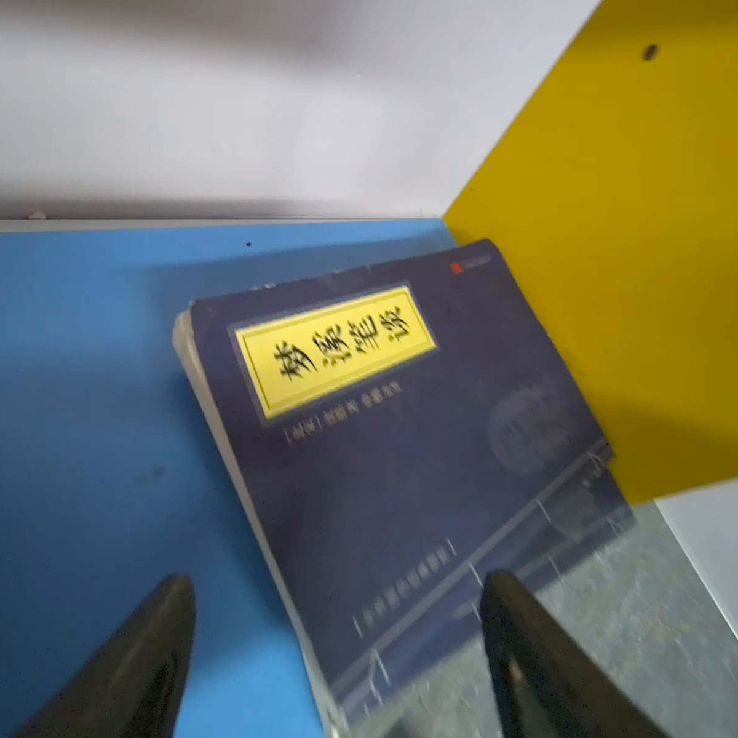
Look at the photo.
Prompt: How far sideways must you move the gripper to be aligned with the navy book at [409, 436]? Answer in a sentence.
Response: The left-right offset of the navy book with respect to the end effector is 3 centimeters right.

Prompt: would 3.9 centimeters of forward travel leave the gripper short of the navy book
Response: Yes.

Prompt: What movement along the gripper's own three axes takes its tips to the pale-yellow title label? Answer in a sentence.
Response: Relative to the gripper's fingertips, the pale-yellow title label is positioned 1 centimeter left, 2 centimeters up and 8 centimeters forward.

